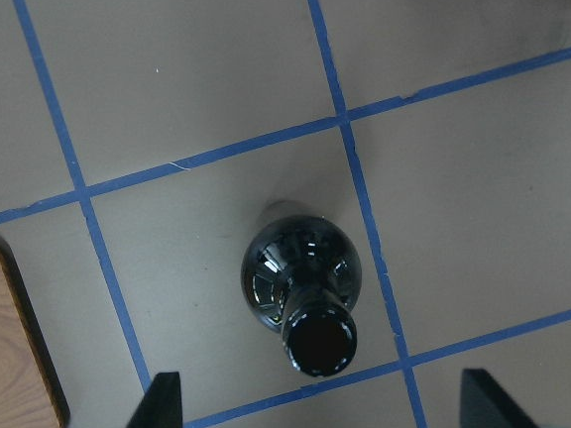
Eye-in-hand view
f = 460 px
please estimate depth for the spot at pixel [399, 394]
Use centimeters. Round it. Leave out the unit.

43

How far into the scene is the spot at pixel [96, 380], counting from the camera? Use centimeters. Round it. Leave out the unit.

42

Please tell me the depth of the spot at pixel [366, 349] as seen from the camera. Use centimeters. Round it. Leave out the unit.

42

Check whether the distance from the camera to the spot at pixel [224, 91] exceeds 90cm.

no

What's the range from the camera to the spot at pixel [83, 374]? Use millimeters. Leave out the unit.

415

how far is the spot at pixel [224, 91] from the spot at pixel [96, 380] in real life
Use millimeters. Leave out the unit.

284

